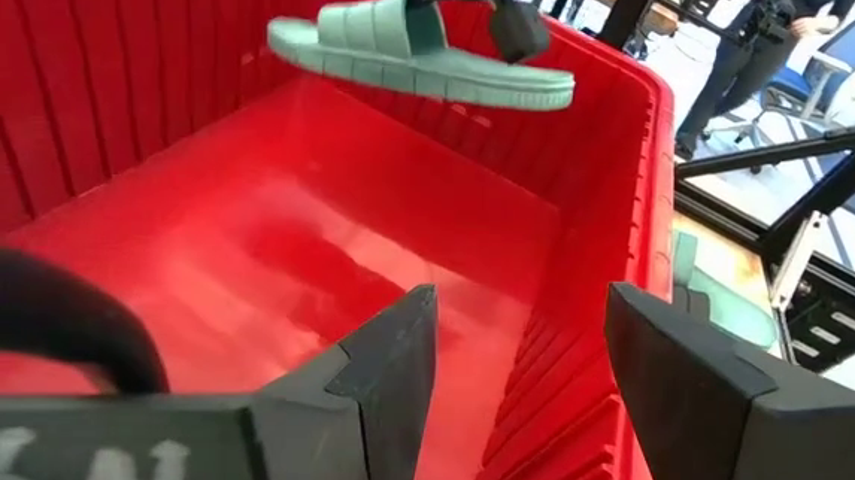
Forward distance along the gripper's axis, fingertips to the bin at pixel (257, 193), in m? 0.352 m more.
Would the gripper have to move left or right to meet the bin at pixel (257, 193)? Left!
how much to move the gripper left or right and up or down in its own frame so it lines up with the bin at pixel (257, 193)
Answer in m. Move the gripper 0.229 m left and 0.079 m down.
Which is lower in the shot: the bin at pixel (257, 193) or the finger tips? The finger tips are lower in the shot.
